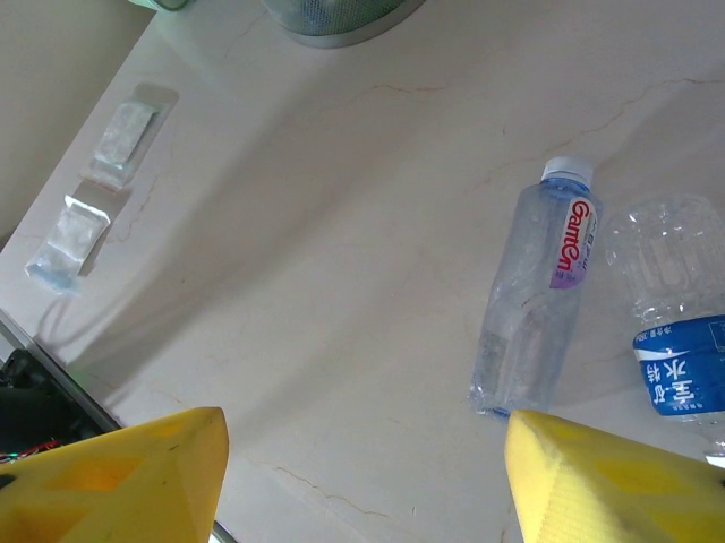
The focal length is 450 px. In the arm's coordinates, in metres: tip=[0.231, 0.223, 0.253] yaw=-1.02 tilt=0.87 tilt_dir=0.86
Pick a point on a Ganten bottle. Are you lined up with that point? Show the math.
Ganten bottle: pixel (532, 312)
Where the gripper would land if lowered vertically: (485, 433)
Offset right in the image: about 0.039 m
Offset up in the image: about 0.070 m
Image right, in the arm's axes = (cos(yaw), sin(yaw)) = (cos(-1.02), sin(-1.02)) = (0.523, -0.852)
Image up, in the arm's axes = (-sin(yaw), cos(yaw)) = (0.852, 0.523)
Move = offset right * image right + offset up * image up = 0.039 * (0.523, -0.852) + 0.070 * (0.852, 0.523) = (0.080, 0.003) m
New position = tip + move = (0.231, 0.223) + (0.080, 0.003) = (0.311, 0.226) m
Length of the move = sqrt(0.080^2 + 0.003^2) = 0.080 m
Lined up (within 0.02 m)? 0.080 >= 0.02, so no
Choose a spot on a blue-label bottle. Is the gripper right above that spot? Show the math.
Blue-label bottle: pixel (674, 306)
Where the gripper would land if lowered vertically: (485, 433)
Offset right in the image: about 0.112 m
Offset up in the image: about 0.065 m
Image right, in the arm's axes = (cos(yaw), sin(yaw)) = (cos(-1.02), sin(-1.02)) = (0.523, -0.852)
Image up, in the arm's axes = (-sin(yaw), cos(yaw)) = (0.852, 0.523)
Move = offset right * image right + offset up * image up = 0.112 * (0.523, -0.852) + 0.065 * (0.852, 0.523) = (0.114, -0.061) m
New position = tip + move = (0.231, 0.223) + (0.114, -0.061) = (0.345, 0.162) m
Length of the move = sqrt(0.114^2 + (-0.061)^2) = 0.129 m
Lined up (within 0.02 m)? 0.129 >= 0.02, so no
